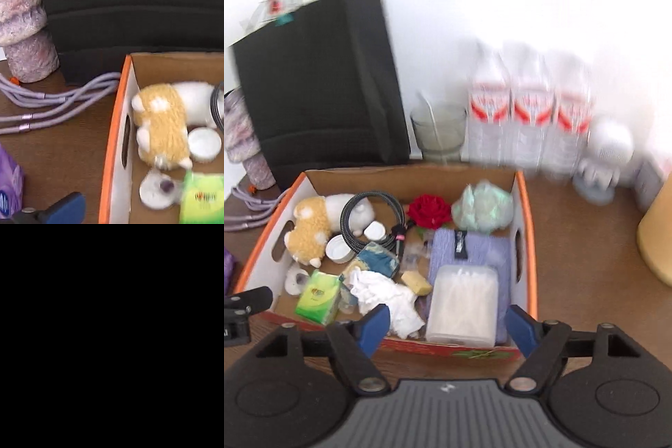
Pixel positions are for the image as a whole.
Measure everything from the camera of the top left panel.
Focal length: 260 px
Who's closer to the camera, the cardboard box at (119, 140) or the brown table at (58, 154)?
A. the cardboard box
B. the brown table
A. the cardboard box
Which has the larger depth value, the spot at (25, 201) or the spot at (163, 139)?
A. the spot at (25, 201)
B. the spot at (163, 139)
A. the spot at (25, 201)
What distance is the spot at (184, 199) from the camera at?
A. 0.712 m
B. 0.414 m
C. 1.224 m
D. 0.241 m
D. 0.241 m
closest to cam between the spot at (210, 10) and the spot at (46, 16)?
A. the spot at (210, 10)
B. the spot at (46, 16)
A. the spot at (210, 10)
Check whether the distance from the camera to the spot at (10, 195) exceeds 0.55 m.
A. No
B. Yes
A. No
